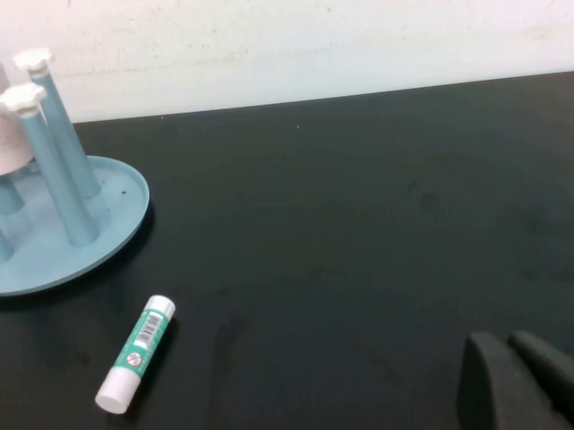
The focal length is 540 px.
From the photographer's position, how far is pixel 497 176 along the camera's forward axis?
44.7cm

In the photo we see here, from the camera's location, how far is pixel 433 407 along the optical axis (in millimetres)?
299

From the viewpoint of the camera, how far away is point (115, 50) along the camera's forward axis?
1.742 feet

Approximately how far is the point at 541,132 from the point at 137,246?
366 millimetres

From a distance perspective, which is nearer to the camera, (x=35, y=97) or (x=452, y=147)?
(x=35, y=97)

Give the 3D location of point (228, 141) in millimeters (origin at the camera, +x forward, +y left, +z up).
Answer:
(519, 49, 78)

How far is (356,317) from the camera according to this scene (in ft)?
1.15

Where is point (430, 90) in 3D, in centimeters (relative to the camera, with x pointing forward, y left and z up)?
(56.3, -15.6, 13.6)

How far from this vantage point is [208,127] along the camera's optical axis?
0.54 metres

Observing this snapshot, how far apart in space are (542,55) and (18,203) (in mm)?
529

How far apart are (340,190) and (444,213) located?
8.5 centimetres

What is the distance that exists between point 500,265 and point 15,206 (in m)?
0.37

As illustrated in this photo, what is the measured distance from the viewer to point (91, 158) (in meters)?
0.48

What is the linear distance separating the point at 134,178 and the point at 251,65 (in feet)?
0.59

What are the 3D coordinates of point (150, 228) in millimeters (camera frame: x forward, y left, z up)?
(431, 103, -6)

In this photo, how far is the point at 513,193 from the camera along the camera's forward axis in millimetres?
431

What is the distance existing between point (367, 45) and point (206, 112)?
0.18 meters

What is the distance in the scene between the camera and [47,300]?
0.38m

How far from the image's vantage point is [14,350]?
35.0cm

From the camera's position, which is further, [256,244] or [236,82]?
[236,82]

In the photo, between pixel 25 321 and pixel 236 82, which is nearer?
pixel 25 321
